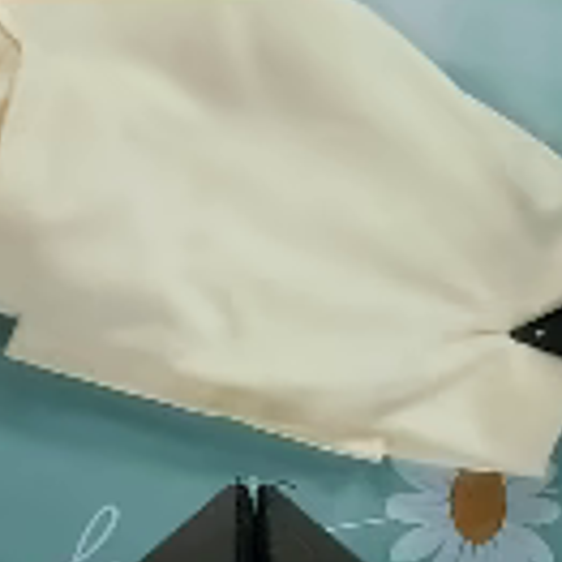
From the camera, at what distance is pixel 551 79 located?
53.6 cm

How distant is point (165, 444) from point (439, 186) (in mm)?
158

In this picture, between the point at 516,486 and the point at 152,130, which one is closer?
the point at 152,130

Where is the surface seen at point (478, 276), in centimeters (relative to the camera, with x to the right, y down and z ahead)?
(8.4, -0.2, 44.3)

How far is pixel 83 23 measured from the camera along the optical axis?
0.364 meters

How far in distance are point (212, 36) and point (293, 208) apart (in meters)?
0.070

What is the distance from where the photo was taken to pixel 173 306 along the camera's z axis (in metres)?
0.360

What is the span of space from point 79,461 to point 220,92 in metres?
0.146

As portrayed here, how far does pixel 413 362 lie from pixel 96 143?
156 millimetres

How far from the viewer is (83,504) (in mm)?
351

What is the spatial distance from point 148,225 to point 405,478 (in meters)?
0.169

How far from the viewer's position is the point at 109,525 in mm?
356

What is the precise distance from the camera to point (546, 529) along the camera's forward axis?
0.499 m

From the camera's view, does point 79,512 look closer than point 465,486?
Yes

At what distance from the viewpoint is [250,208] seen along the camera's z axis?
1.280ft

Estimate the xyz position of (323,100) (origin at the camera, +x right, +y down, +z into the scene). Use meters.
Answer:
(0.017, -0.070, 0.408)

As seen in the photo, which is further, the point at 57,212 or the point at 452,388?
the point at 452,388

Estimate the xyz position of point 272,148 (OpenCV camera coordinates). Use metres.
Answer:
(-0.003, -0.051, 0.400)

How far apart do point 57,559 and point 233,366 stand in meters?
0.091

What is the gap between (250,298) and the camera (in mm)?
382

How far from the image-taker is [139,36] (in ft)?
1.229
